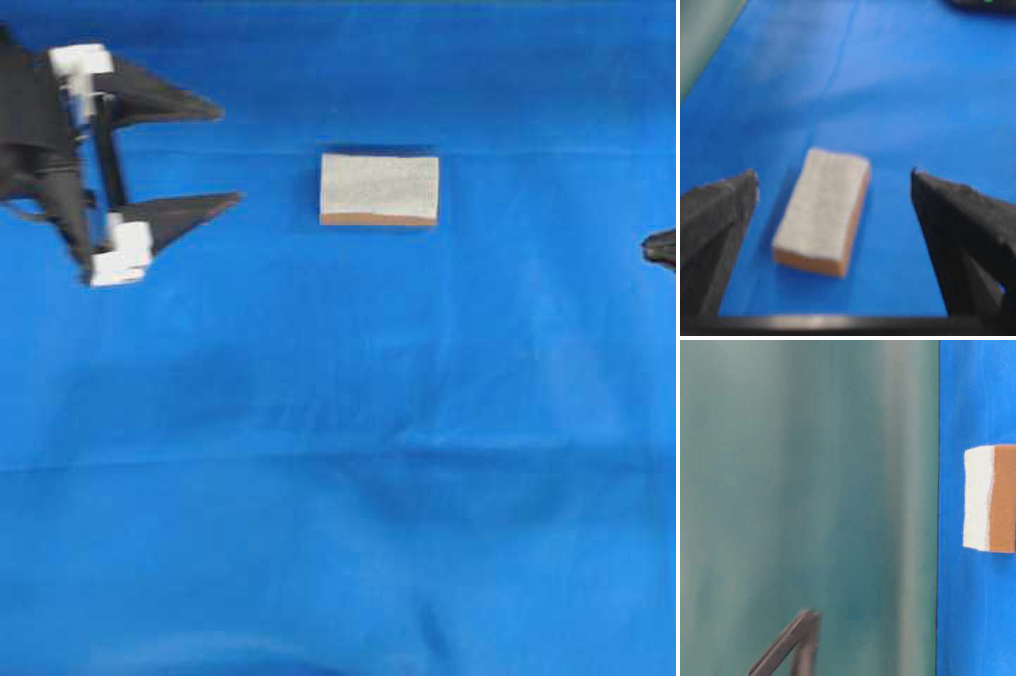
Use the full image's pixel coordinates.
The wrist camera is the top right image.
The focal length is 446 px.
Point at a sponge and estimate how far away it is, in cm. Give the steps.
Location: (823, 209)
Edges: (806, 270), (835, 153)
Size in the image = sqrt((835 - 806)^2 + (270 - 153)^2) = 121 px
Physical size ≈ 10.0 cm
Distance from the camera = focal length * physical size / size in the image = 446 * 10.0 / 121 = 36.9 cm
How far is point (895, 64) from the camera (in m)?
0.508
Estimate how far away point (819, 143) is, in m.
0.438
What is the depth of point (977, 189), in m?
0.383
